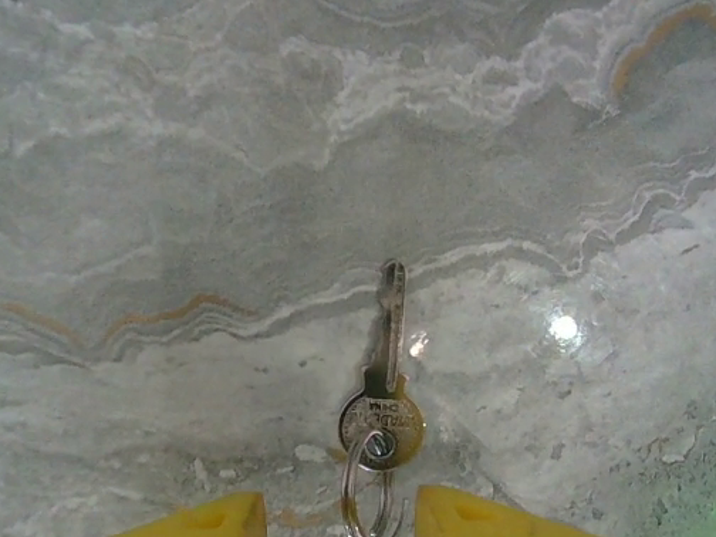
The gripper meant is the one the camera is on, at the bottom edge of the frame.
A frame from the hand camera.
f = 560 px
Question: Suppose you drive the end effector forward by 3 centimetres. Would you still come up short of the key located at (381, 407)? Reply YES or NO.
Answer: NO

